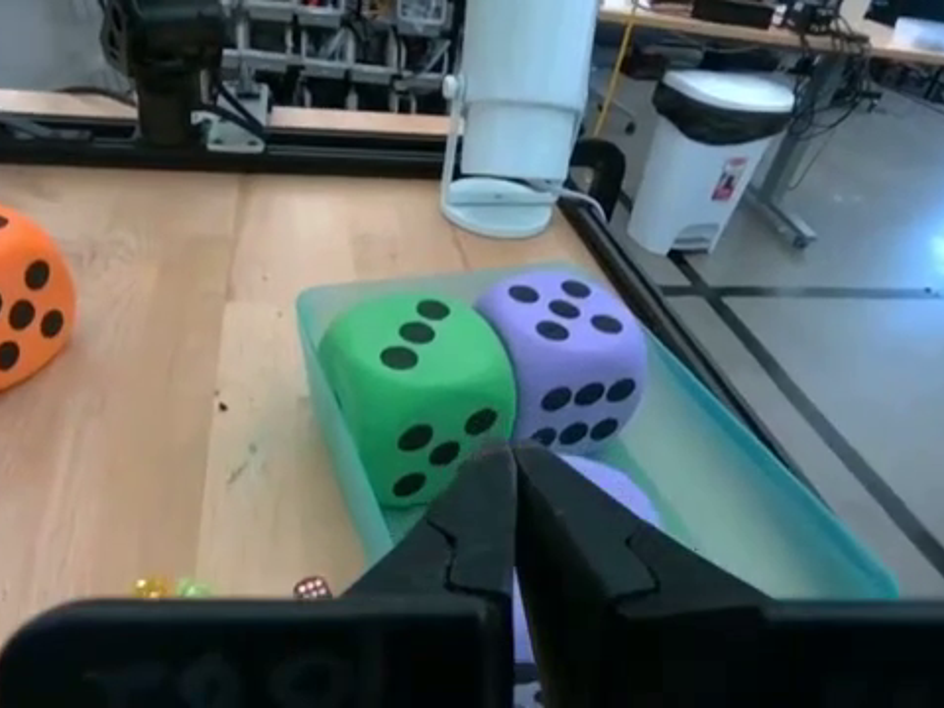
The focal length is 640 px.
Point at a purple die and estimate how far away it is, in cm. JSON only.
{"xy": [571, 354], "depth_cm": 31.2}
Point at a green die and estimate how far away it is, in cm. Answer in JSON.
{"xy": [412, 402], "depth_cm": 28.0}
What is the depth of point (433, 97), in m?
2.30
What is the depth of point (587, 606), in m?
0.07
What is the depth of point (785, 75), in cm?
258.5
